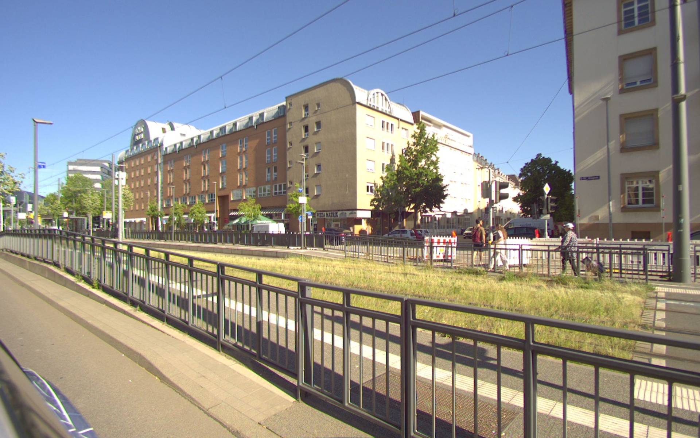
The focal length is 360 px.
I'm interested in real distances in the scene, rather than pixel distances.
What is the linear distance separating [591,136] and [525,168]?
35788 mm

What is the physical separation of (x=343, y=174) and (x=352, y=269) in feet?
106

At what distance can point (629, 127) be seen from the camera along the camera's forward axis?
1966 cm

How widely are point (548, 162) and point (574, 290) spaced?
5145 cm

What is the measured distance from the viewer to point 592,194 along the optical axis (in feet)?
67.6

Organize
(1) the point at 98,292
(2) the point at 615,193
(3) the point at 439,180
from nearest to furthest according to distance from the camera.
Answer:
(1) the point at 98,292, (2) the point at 615,193, (3) the point at 439,180

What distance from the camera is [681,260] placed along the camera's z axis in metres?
11.2

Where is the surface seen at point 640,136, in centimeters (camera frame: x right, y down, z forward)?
(1575, -419, 1937)

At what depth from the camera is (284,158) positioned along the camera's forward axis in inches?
2084

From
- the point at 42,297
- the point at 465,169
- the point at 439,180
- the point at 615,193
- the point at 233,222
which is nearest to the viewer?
the point at 42,297

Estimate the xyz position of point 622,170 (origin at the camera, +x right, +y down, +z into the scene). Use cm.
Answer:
(1506, -249, 1968)

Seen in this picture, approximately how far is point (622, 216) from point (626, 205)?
2.06ft

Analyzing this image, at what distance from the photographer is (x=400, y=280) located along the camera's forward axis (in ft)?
33.2

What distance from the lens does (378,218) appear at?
52.0 metres

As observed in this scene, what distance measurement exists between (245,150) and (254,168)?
684 cm

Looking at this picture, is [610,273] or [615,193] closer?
[610,273]

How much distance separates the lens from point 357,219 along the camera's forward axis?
148 ft

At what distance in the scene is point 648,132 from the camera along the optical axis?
1917cm

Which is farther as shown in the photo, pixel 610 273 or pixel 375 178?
pixel 375 178

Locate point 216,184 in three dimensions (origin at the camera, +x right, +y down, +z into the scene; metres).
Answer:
(-23.14, -5.77, 65.72)

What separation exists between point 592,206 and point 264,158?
148 feet

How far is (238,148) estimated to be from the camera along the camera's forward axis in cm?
6130

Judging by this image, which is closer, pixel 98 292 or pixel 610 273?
pixel 98 292
